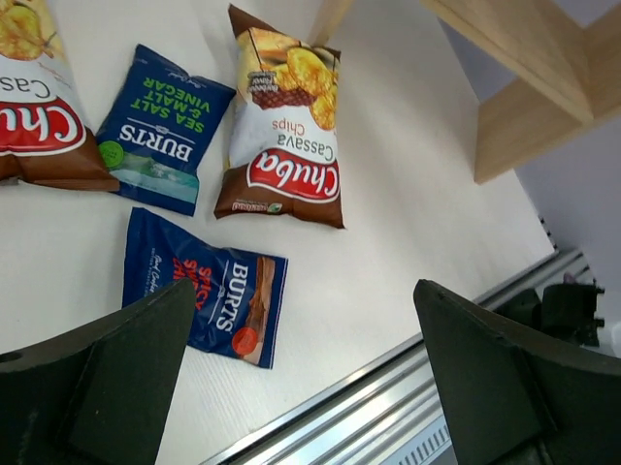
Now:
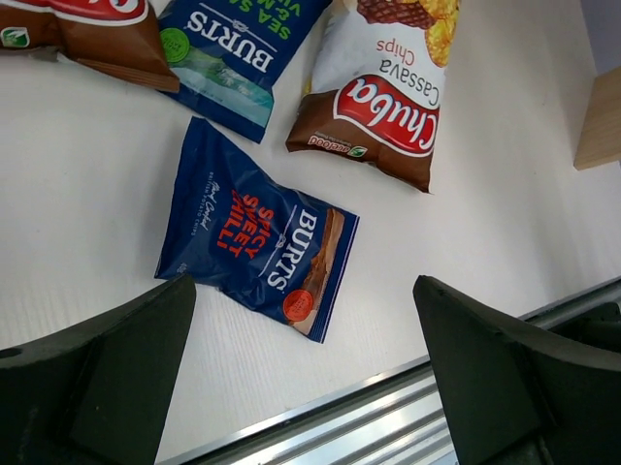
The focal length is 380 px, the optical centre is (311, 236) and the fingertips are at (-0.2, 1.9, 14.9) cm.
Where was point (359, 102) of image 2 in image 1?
[266, 170]
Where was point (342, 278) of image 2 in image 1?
[280, 312]
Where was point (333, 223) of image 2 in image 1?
[264, 268]
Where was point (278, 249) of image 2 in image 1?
[221, 298]
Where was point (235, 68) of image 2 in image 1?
[163, 162]
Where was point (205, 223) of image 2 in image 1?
[153, 289]
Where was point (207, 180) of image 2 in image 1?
[150, 255]
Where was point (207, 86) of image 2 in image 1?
[142, 180]
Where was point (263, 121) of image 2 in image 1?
[192, 198]
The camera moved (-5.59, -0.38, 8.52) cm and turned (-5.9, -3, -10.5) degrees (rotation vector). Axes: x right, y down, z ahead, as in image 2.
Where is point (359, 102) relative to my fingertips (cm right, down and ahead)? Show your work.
In image 1: (266, 170)
Lens distortion: small
With the camera's turn undone = (266, 170) rotated by (5.9, 3, 10.5) degrees = (302, 124)
Parallax in x = 302 − 359 = -57 px
Pixels from centre = 302 − 311 = -9 px
Depth = (focal length × move right − pixels from centre × move ahead) ÷ parallax = (380 × (-5.59) − (-9) × 8.52) ÷ (-57) = (-2124.2 − (-76.68)) ÷ (-57) = -2047.52 ÷ (-57) = 35.9 cm
Right of the camera = (x − centre x) × depth ÷ focal length = (359 − 311) × 35.9 ÷ 380 = 4.5 cm
Down from the camera = (y − centre y) × depth ÷ focal length = (102 − 236) × 35.9 ÷ 380 = -12.7 cm
From the fingertips = (right, down, depth) − fingertips = (4.5, -12.7, 35.9) − (-0.2, 1.9, 14.9) = (4.7, -14.6, 21.0) cm
Is that point where the fingertips would close? no
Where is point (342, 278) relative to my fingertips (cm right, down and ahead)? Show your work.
In image 1: (280, 312)
Lens distortion: small
With the camera's turn undone = (280, 312) rotated by (5.9, 3, 10.5) degrees = (291, 267)
Parallax in x = 291 − 342 = -51 px
Pixels from centre = 291 − 311 = -20 px
Depth = (focal length × move right − pixels from centre × move ahead) ÷ parallax = (380 × (-5.59) − (-20) × 8.52) ÷ (-51) = (-2124.2 − (-170.4)) ÷ (-51) = -1953.8 ÷ (-51) = 38.3 cm
Right of the camera = (x − centre x) × depth ÷ focal length = (342 − 311) × 38.3 ÷ 380 = 3.1 cm
Down from the camera = (y − centre y) × depth ÷ focal length = (278 − 236) × 38.3 ÷ 380 = 4.2 cm
From the fingertips = (right, down, depth) − fingertips = (3.1, 4.2, 38.3) − (-0.2, 1.9, 14.9) = (3.3, 2.3, 23.4) cm
Is that point where the fingertips would close? no
